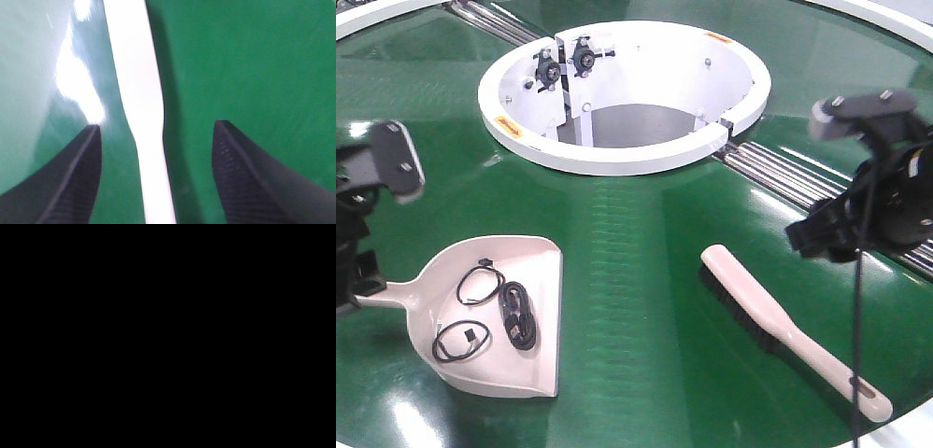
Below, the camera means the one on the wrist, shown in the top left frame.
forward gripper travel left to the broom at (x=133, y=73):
5.8 in
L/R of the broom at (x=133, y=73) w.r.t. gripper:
left
